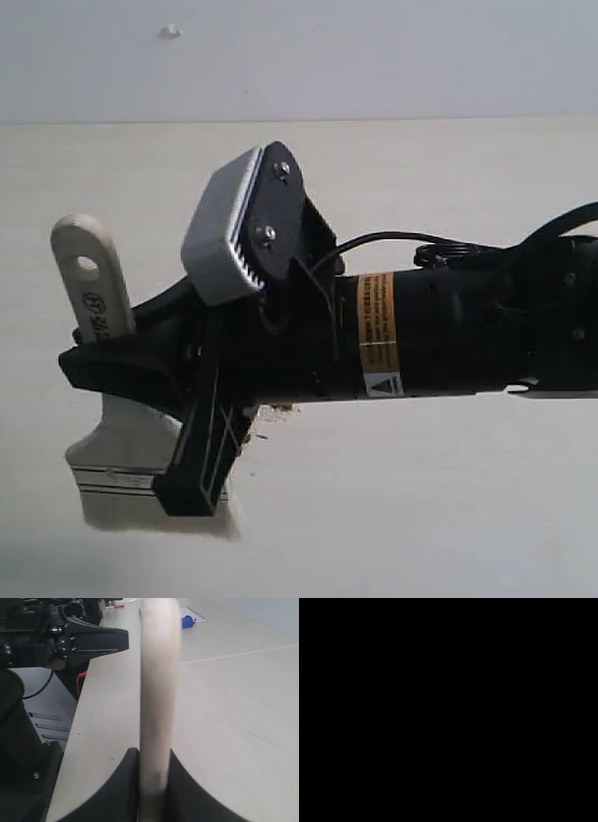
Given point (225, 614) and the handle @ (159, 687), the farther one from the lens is point (225, 614).
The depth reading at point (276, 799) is 303 mm.
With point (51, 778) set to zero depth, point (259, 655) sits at 319 mm.
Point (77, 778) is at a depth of 375 mm.
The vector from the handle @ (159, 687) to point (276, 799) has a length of 314 mm.
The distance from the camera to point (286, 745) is 379 mm.
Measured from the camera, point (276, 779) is 328 mm away.
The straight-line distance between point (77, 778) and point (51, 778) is 38 mm.
